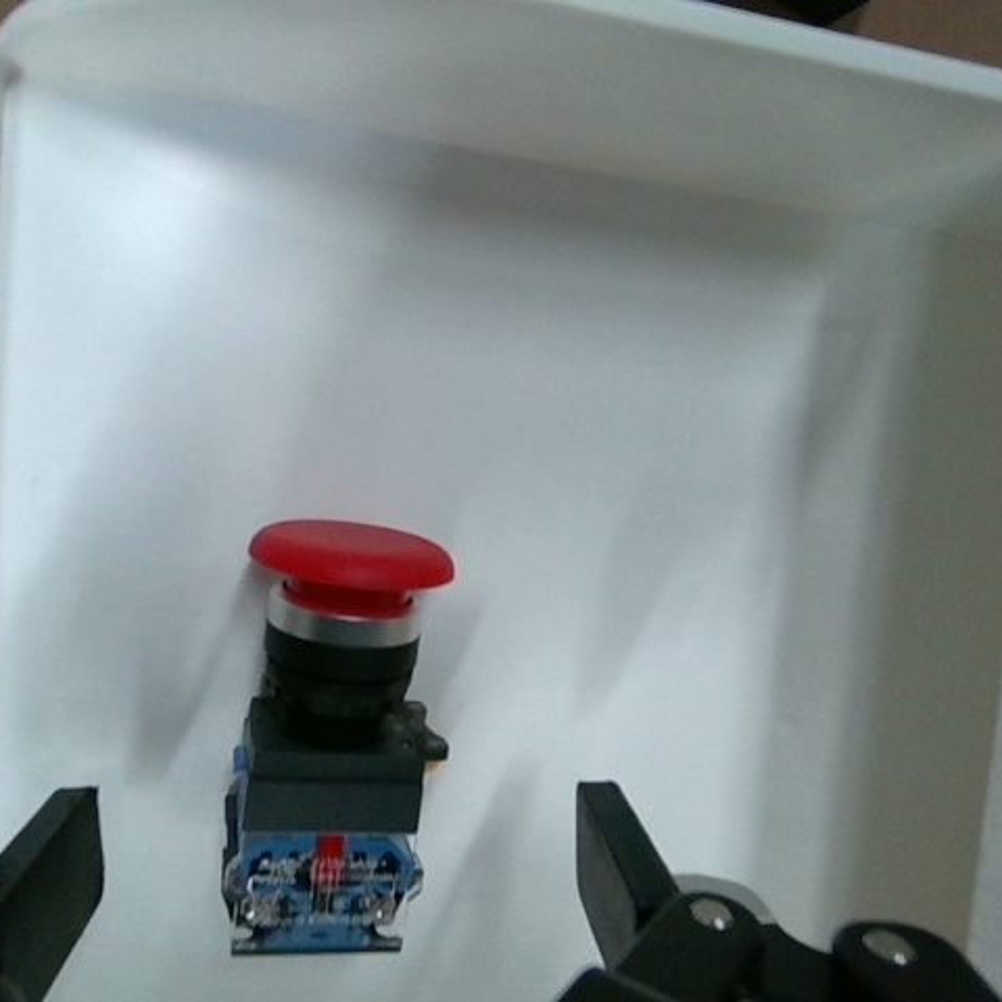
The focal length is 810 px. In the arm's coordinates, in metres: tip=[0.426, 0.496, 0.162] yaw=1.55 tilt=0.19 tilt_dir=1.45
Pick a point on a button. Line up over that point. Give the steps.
Button: pixel (337, 731)
Spot straight below the gripper: (337, 798)
Gap right in the image ≈ 0.000 m
Gap up in the image ≈ 0.016 m
Image right, in the arm's axes = (cos(yaw), sin(yaw)) = (cos(1.55), sin(1.55)) = (0.021, 1.000)
Image up, in the arm's axes = (-sin(yaw), cos(yaw)) = (-1.000, 0.021)
Move = gap right × image right + gap up × image up = 0.000 × (0.021, 1.000) + 0.016 × (-1.000, 0.021) = (-0.016, 0.000) m
Target = tip + move = (0.426, 0.496) + (-0.016, 0.000) = (0.410, 0.496) m
Length of the move = √((-0.016)² + 0.000²) = 0.016 m
Already lined up (within 0.02 m)? 0.016 < 0.02, so yes
